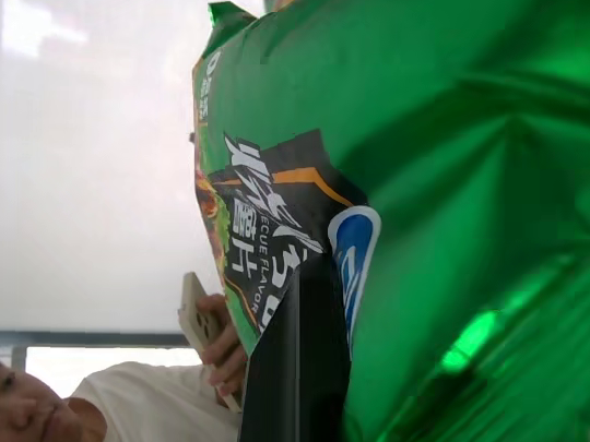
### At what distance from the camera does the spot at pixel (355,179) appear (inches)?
2.8in

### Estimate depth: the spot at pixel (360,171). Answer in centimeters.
7.0cm

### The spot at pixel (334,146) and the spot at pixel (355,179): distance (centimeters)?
0.7cm

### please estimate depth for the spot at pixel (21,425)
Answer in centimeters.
50.0cm

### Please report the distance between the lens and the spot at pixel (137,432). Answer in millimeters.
605mm

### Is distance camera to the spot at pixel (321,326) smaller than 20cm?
yes

